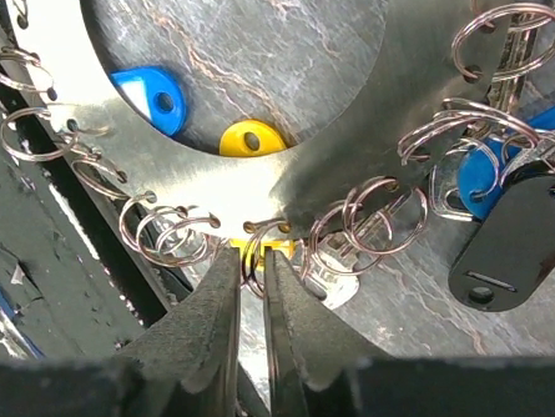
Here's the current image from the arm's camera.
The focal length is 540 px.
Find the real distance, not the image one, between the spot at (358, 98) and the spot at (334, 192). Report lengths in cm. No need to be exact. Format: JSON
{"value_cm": 3}

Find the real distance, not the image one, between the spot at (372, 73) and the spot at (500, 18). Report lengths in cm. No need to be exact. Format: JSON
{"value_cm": 3}

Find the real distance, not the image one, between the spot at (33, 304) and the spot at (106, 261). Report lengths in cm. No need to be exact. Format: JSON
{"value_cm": 5}

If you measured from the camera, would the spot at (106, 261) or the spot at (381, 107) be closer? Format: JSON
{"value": "spot at (381, 107)"}

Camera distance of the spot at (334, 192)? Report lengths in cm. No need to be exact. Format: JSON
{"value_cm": 15}

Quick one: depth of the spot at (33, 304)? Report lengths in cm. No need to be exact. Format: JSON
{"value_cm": 22}

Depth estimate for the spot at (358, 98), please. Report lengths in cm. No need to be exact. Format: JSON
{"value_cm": 14}

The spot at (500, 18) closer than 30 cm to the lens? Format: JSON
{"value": true}

